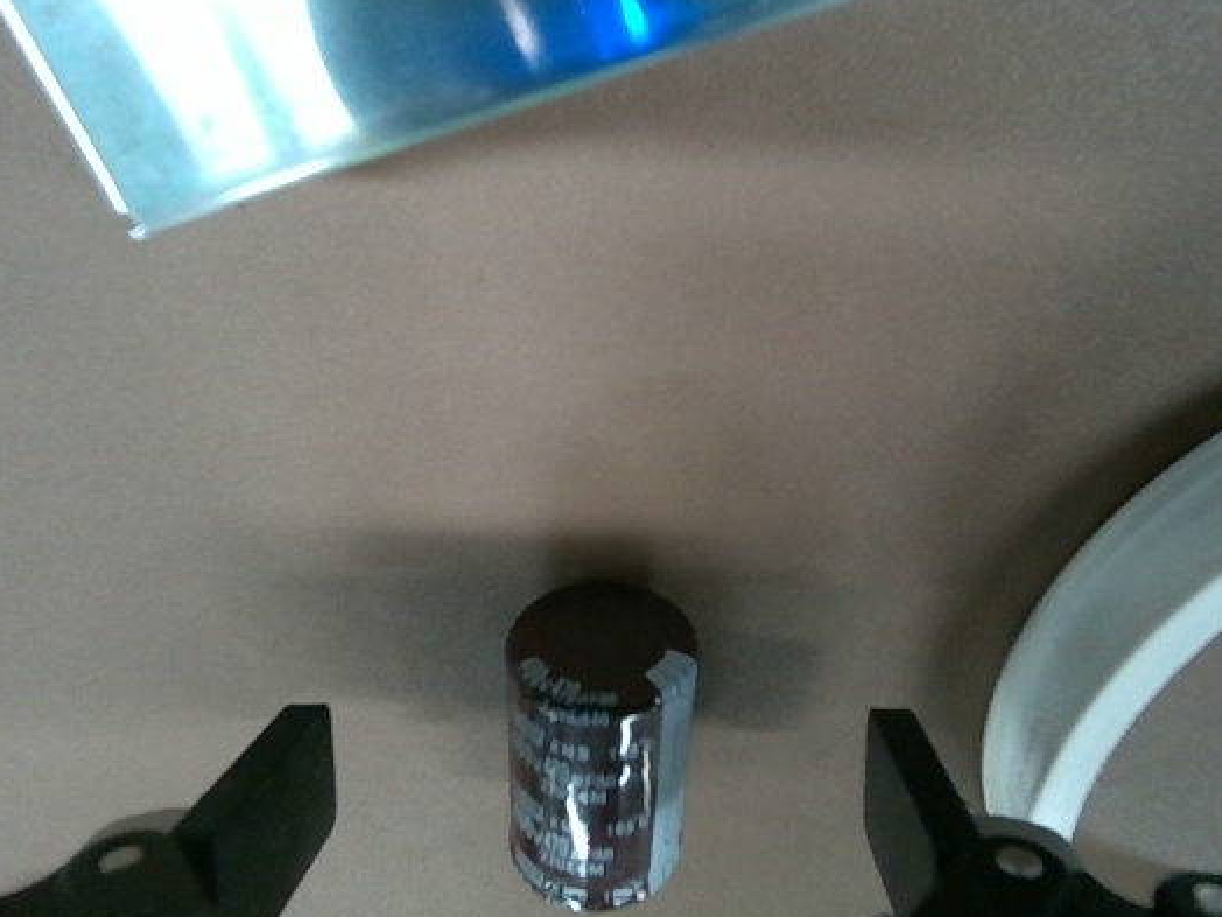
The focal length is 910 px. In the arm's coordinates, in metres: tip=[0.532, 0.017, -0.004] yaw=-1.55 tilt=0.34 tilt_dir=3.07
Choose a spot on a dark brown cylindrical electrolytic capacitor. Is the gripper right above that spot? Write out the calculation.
Dark brown cylindrical electrolytic capacitor: pixel (595, 778)
Going straight down, the gripper lands at: (599, 757)
Offset right in the image ≈ 0.001 m
Offset up in the image ≈ 0.020 m (measured parallel to the ground, though from here the point appears below the landing spot)
Image right, in the arm's axes = (cos(yaw), sin(yaw)) = (cos(-1.55), sin(-1.55)) = (0.021, -1.000)
Image up, in the arm's axes = (-sin(yaw), cos(yaw)) = (1.000, 0.021)
Move = offset right × image right + offset up × image up = 0.001 × (0.021, -1.000) + 0.020 × (1.000, 0.021) = (0.020, -0.001) m
Goal = tip + move = (0.532, 0.017) + (0.020, -0.001) = (0.552, 0.016) m
Distance to move = √(0.020² + (-0.001)²) = 0.02002 m
Lined up (within 0.02 m)? 0.02002 ≥ 0.02, so no
